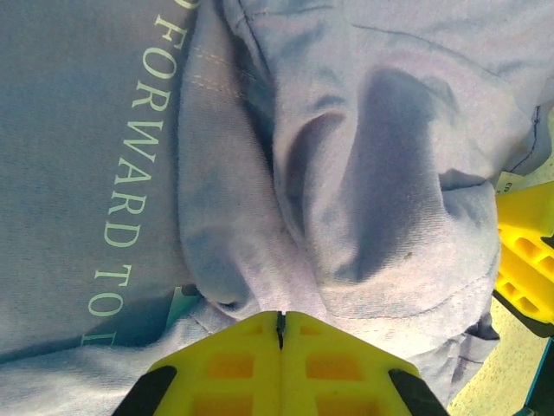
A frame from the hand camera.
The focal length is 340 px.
which one closer to camera, pixel (504, 221) or pixel (168, 211)?
Pixel (168, 211) is closer.
What depth does the camera see pixel (226, 122) at? Roughly is fine.
Depth: 0.10 m.
How far is pixel (281, 72) from pixel (54, 204)? Roughly is fine.
Around 0.06 m, point to point.
Pixel (368, 126) or pixel (54, 204): which one is nearer the camera?
Pixel (54, 204) is in front.
